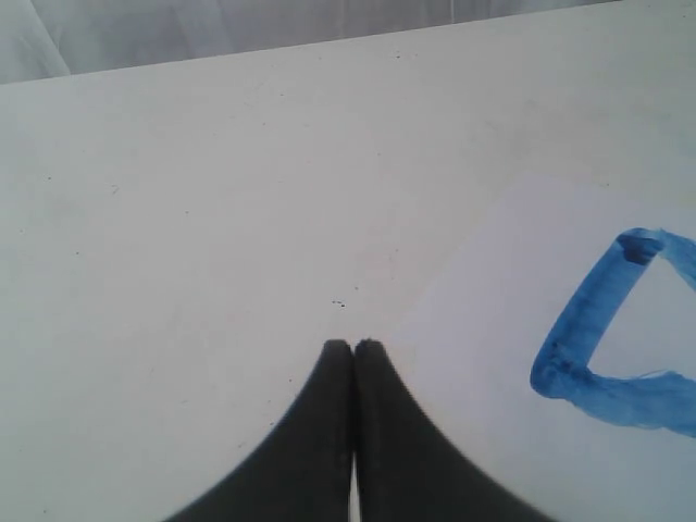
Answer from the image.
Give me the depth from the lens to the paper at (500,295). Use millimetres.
Maybe 320 mm.
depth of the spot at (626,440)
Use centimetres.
I'd say 24.4 cm.
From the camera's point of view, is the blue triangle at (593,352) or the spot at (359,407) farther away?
The blue triangle at (593,352) is further away.
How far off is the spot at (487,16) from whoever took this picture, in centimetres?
Depth: 72.8 cm.
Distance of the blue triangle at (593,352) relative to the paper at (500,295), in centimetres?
approx 5.9 cm
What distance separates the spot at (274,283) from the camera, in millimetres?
I'd say 352 mm.
